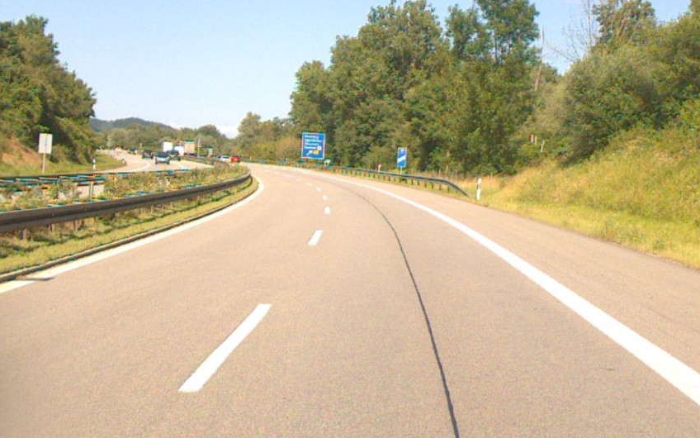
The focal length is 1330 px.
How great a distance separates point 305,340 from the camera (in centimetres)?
1212

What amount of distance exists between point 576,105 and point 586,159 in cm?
262

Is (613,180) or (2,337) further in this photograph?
(613,180)

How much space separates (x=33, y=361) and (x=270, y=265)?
33.3ft

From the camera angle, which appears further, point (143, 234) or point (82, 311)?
point (143, 234)

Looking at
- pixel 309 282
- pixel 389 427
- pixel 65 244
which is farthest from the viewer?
pixel 65 244

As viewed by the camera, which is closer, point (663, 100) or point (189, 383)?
point (189, 383)

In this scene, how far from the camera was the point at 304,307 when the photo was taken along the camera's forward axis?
1469cm

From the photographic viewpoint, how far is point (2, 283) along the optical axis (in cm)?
1815

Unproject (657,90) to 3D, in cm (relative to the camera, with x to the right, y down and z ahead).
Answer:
(1316, -522, 5625)

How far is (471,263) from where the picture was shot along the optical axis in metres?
21.3

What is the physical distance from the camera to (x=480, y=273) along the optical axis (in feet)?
62.5

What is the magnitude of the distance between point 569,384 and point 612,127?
5443 centimetres

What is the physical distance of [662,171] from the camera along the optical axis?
4639 cm

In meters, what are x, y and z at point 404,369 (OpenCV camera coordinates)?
(0.42, 1.09, 10.14)

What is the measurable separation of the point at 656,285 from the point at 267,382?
872cm

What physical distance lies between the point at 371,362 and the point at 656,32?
51307mm

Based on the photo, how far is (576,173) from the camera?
61.3m

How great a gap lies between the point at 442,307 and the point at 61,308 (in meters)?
4.18

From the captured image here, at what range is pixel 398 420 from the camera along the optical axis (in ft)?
26.9

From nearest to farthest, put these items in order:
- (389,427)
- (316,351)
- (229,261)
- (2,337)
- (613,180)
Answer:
(389,427), (316,351), (2,337), (229,261), (613,180)

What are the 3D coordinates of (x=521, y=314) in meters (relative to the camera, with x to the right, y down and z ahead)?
(1.81, 0.95, 14.02)

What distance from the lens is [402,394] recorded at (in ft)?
29.8
